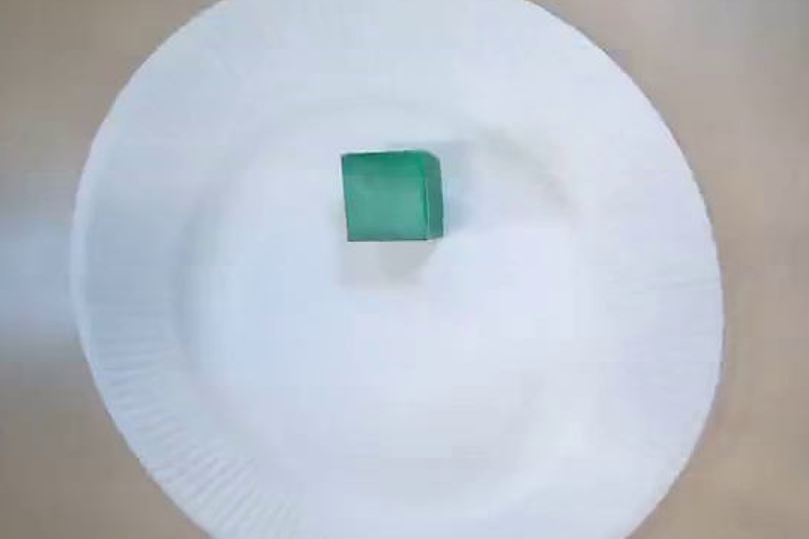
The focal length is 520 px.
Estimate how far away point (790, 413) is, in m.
0.163
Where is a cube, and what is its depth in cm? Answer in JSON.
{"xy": [393, 195], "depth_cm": 13.5}
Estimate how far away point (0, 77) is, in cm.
15.6
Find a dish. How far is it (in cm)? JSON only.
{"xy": [424, 406], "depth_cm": 17.1}
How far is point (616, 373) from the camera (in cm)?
15.6
